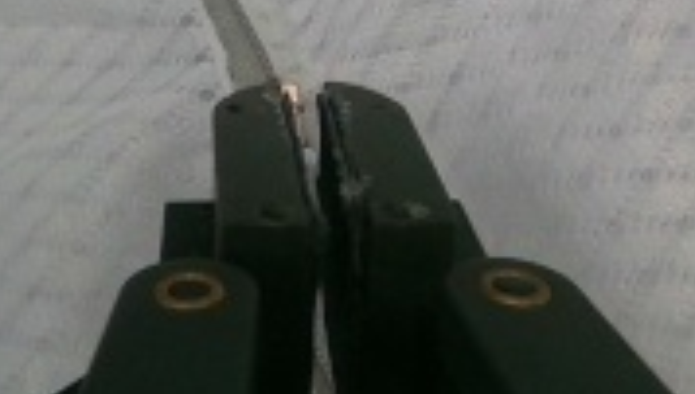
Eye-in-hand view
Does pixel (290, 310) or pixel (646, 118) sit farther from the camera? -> pixel (646, 118)
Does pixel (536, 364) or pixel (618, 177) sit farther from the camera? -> pixel (618, 177)
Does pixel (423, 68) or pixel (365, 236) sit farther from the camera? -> pixel (423, 68)
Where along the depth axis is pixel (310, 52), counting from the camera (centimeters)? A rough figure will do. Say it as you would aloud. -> fifteen centimetres
